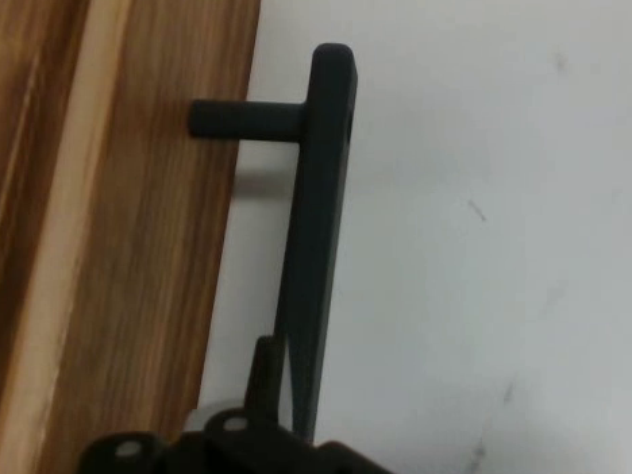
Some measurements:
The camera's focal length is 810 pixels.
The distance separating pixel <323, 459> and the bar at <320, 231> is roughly 13.4 cm.
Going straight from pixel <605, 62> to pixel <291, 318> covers 17.6 cm.
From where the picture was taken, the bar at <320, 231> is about 24.6 cm away.
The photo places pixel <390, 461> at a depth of 28.9 cm.
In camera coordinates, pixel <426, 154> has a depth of 32.5 cm.
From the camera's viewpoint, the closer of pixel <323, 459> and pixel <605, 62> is pixel <323, 459>.
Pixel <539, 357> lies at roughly 29.1 cm from the camera.
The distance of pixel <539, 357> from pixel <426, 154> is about 9.1 cm.
